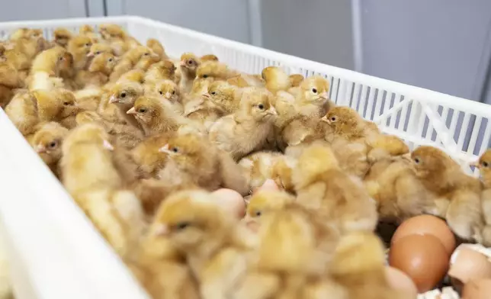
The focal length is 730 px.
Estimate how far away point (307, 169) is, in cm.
52.2
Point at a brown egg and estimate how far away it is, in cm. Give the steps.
Position in the image: (427, 229)
Edge pixels: (397, 227), (454, 236)
Size in the image = sqrt((454 - 397)**2 + (236 - 227)**2) = 58 px
Physical size ~ 4.1 cm
Depth = focal length * physical size / size in the image = 730 * 4.1 / 58 = 51.6 cm
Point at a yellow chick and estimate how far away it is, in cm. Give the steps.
Position in the image: (450, 191)
Edge pixels: (422, 146), (481, 241)
Size in the image = sqrt((481 - 422)**2 + (241 - 146)**2) = 112 px
Physical size ~ 8.3 cm
Depth = focal length * physical size / size in the image = 730 * 8.3 / 112 = 54.1 cm
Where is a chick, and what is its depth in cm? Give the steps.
Position in the image: (101, 188)
Edge pixels: (73, 130), (129, 258)
Size in the image = sqrt((129 - 73)**2 + (258 - 130)**2) = 140 px
Physical size ~ 9.3 cm
Depth = focal length * physical size / size in the image = 730 * 9.3 / 140 = 48.5 cm
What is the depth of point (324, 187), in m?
0.507
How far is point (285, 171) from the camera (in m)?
0.552
